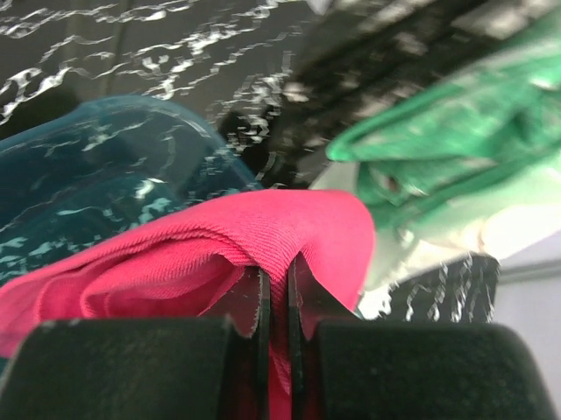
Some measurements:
In camera coordinates, pixel <379, 294> has a depth of 476mm.
Of pixel <234, 234> and pixel <67, 198>, the camera is farther from pixel <67, 198>.
From the camera's viewpoint, the closer of pixel <269, 181> and pixel <233, 159> is pixel <233, 159>.
The camera is separated from pixel <104, 396> by 30mm.
Pixel <94, 218> has a depth from the camera of 309mm.
Measured point to point, pixel <104, 396> and pixel <269, 181> are 423mm apart.
